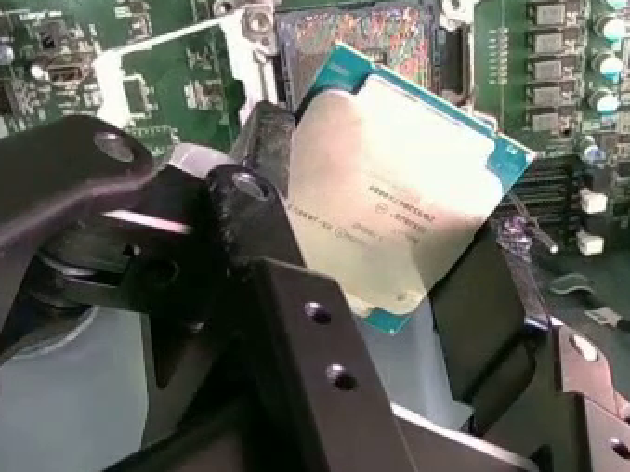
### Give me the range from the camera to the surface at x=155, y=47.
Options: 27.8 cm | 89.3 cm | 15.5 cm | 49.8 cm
27.8 cm

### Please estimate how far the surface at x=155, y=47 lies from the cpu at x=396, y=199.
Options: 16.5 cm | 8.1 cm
16.5 cm

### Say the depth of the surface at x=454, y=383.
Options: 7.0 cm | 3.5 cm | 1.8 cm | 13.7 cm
13.7 cm

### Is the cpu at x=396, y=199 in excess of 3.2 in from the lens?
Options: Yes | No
Yes

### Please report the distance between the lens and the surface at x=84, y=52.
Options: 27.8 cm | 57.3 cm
27.8 cm

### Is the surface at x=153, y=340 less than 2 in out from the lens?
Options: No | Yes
No

